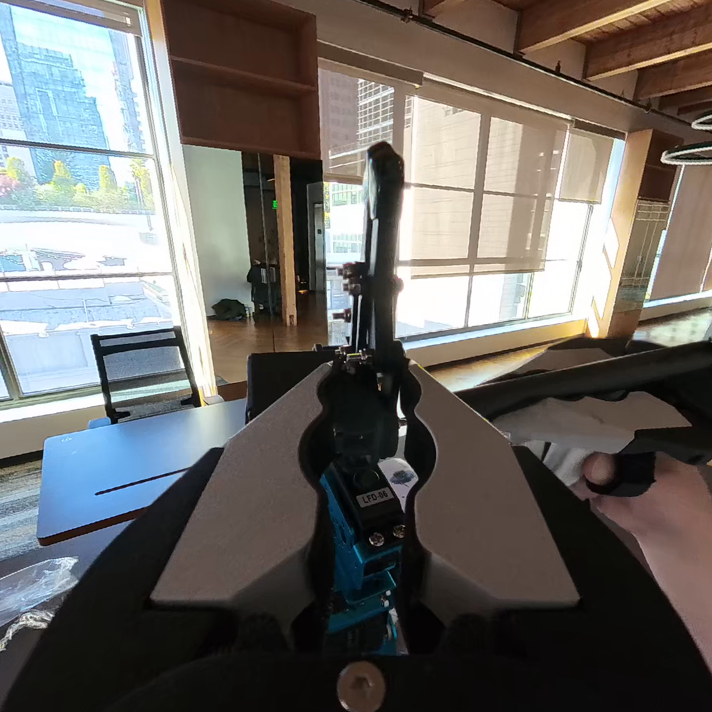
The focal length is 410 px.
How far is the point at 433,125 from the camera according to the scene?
4307mm

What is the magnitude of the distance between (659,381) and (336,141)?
3957 mm

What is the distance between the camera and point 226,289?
299.5cm

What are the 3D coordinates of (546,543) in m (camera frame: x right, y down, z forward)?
(0.034, 0.033, 0.067)

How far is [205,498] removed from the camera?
0.080 metres

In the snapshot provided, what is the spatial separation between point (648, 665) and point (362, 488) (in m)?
0.125

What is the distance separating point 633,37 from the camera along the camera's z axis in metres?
4.466

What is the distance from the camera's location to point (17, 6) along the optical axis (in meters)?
2.635

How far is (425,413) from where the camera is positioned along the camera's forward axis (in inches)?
4.07

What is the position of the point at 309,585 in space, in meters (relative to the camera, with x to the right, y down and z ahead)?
(-0.008, 0.041, 0.068)

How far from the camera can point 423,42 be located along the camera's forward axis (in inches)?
147.83

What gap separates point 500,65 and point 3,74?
3942mm

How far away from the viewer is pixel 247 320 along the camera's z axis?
10.346 ft

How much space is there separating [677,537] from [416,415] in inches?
9.48

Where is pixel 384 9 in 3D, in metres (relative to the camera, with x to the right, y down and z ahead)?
(0.211, -2.276, 3.026)

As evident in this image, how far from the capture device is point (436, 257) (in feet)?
15.804
